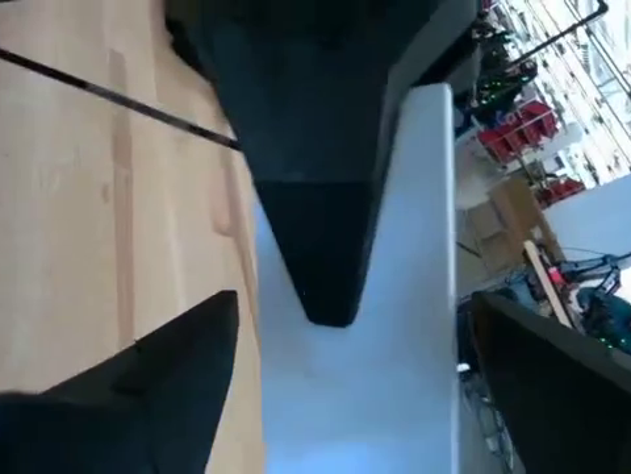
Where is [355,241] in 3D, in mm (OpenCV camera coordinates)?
(9, 1, 98)

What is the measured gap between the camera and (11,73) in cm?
27.1

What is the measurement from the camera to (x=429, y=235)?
97 mm

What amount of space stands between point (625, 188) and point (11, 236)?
3389 millimetres

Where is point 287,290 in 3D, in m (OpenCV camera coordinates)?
(-0.007, 0.014, 0.109)

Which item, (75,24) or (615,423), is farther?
(75,24)

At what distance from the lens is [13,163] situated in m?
0.247

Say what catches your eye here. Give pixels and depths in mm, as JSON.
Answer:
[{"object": "strip", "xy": [423, 198], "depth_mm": 96}]

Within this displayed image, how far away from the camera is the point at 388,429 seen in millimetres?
105

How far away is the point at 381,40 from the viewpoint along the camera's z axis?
0.089 m

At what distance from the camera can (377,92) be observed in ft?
0.298

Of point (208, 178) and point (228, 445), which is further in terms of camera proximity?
point (208, 178)

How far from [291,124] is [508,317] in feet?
0.205

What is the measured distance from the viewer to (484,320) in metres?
0.099

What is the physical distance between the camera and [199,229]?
345mm

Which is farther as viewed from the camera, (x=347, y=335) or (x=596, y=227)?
(x=596, y=227)

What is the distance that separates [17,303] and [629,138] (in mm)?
3518

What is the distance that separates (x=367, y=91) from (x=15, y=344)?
213 millimetres
